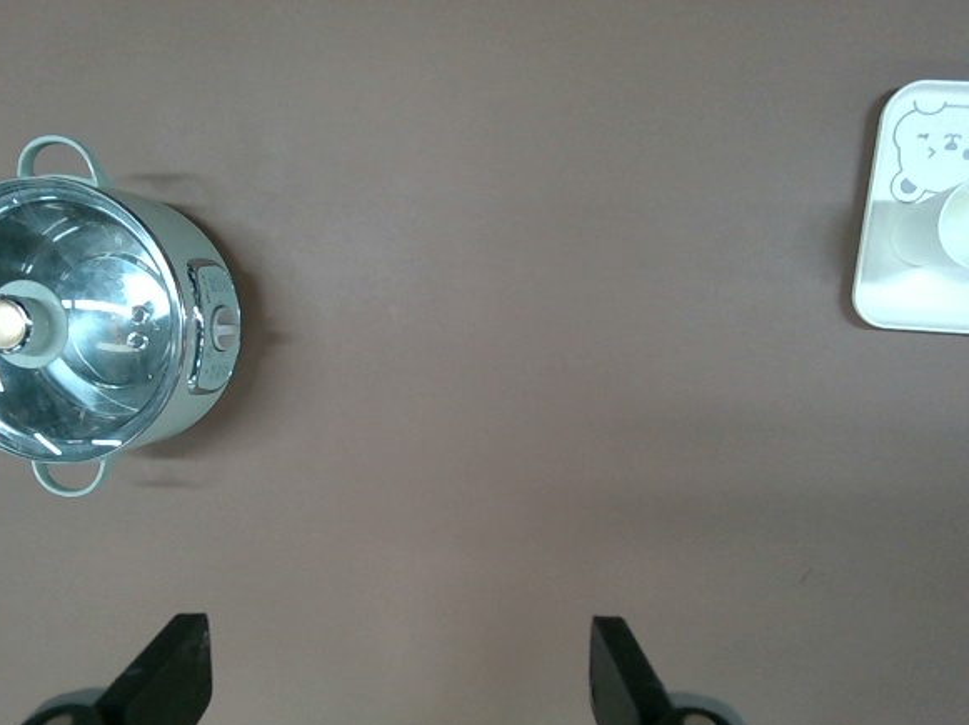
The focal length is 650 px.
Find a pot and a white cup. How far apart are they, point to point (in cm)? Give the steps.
Pot: at (85, 345), depth ≈ 60.5 cm
White cup: at (929, 237), depth ≈ 55.4 cm
Gap in the image plane ≈ 76.2 cm
Depth gap = 60.5 - 55.4 = 5.1 cm
Distance = √(gap in the image plane² + depth gap²) = √(76.2² + 5.1²) = 76.4 cm
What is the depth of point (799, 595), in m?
0.656
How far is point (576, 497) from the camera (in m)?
0.661
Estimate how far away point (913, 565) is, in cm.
64.3
